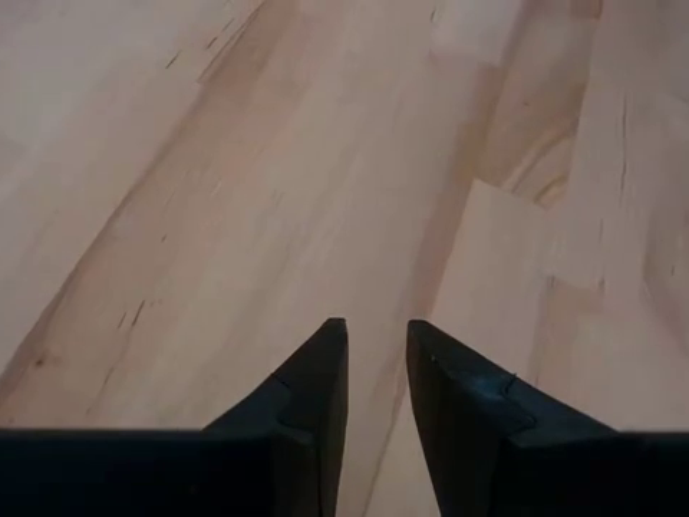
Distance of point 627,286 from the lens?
roughly 9 in
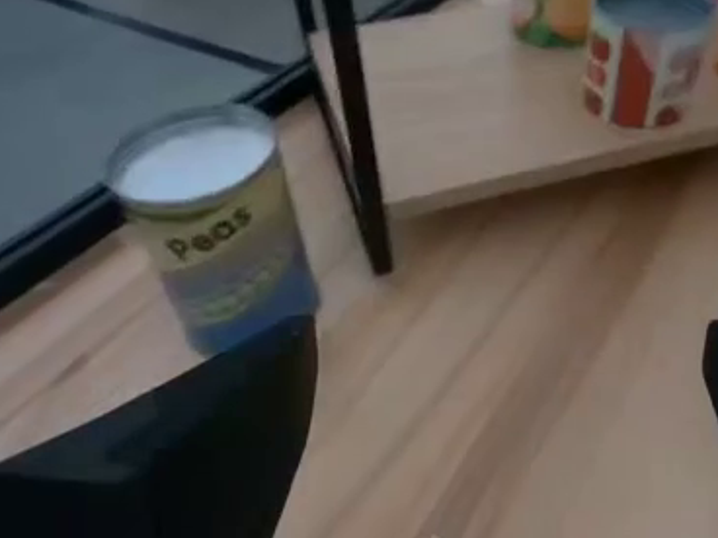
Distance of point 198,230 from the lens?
roughly 10 in
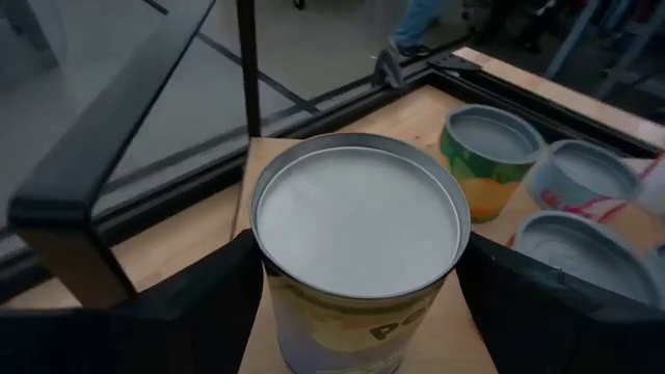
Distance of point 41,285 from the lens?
roughly 8 in
